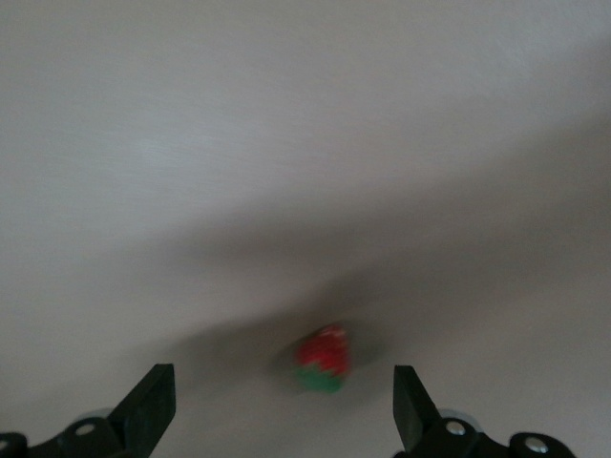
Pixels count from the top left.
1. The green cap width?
3 cm
